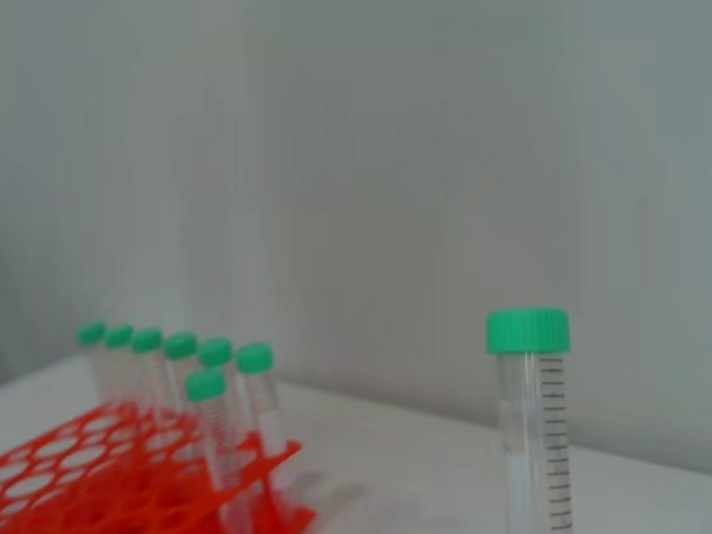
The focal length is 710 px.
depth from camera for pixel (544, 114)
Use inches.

Approx. 17.4 inches

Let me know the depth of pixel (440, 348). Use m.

Approx. 0.551 meters

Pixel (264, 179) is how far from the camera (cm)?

Approx. 61.4 centimeters

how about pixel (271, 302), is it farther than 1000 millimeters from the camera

No

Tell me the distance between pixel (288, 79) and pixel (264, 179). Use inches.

Approx. 3.7 inches

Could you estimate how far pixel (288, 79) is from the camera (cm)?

Approx. 56.0 centimeters

